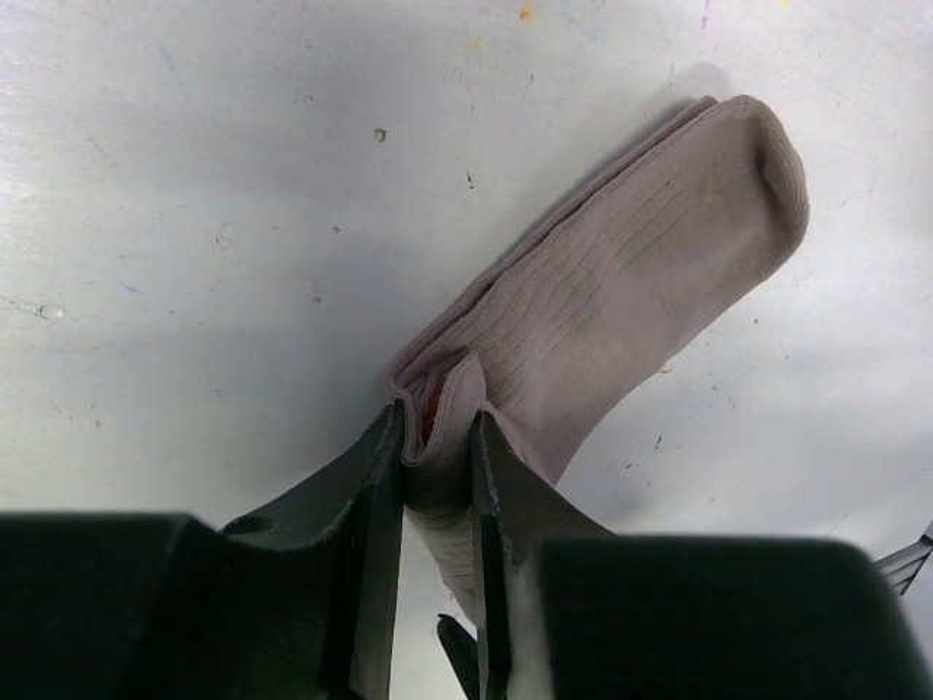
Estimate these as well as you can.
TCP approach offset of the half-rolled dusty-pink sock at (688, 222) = 6 cm
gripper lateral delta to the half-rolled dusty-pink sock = right: 7 cm
